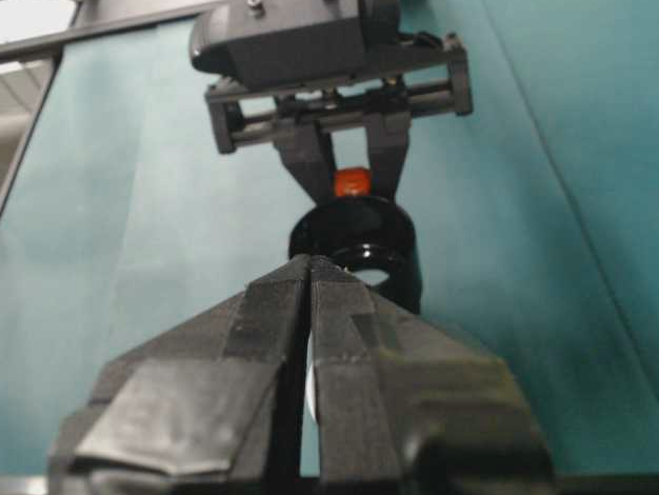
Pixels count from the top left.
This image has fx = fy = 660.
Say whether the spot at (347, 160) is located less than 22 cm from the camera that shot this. no
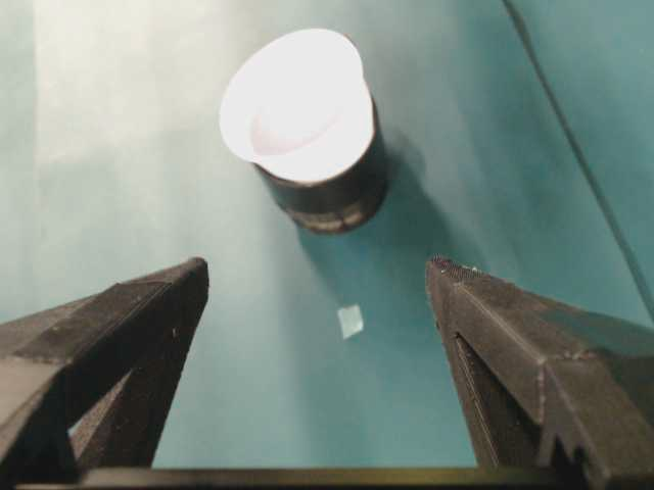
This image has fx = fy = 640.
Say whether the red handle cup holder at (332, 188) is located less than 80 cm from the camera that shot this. yes
